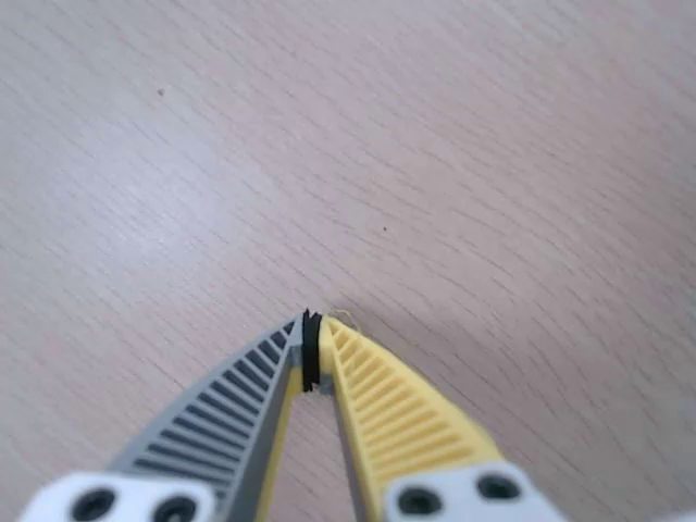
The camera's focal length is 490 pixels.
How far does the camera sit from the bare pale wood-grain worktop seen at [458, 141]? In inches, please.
4.8 inches
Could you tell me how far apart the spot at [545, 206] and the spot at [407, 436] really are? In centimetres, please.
6.7 centimetres
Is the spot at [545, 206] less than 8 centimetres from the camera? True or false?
false
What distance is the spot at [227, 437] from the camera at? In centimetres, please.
8.5 centimetres
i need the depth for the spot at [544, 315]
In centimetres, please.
12.5 centimetres
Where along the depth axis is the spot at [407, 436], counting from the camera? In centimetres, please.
8.8 centimetres
